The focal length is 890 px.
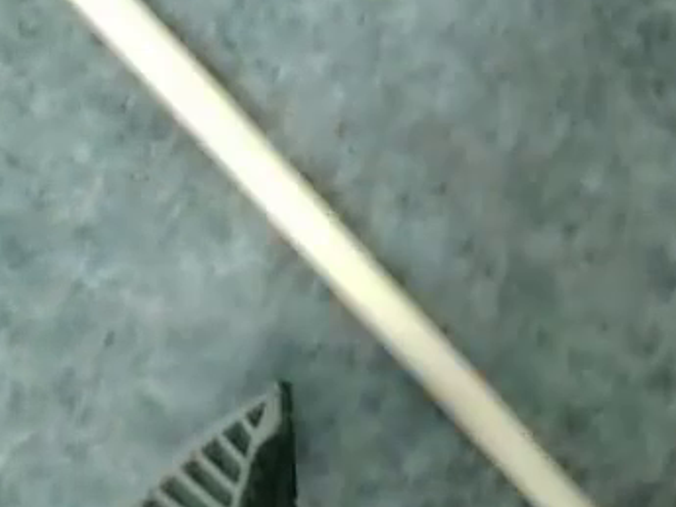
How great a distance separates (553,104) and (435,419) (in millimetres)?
50

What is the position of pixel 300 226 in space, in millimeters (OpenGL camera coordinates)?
(-5, 4, -122)

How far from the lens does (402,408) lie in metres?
0.131

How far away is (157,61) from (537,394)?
0.243ft

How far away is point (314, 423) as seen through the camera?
12.9 cm

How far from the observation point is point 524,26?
0.428ft

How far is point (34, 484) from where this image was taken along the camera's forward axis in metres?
0.124

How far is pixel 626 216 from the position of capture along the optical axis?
137 millimetres

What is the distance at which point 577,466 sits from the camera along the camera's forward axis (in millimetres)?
139

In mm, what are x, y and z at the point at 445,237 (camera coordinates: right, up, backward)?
(16, 2, -132)

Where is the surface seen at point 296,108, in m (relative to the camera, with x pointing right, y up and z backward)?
(-0.006, 0.020, -0.126)

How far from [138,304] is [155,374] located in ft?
0.034

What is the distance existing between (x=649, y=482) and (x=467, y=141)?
6.3 cm

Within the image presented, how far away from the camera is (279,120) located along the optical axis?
0.412 feet

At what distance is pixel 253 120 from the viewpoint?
0.125 m

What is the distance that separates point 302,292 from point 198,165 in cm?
2.3

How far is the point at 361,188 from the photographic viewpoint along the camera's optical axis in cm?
12.9

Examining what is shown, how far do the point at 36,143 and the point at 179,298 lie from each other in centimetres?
2.7
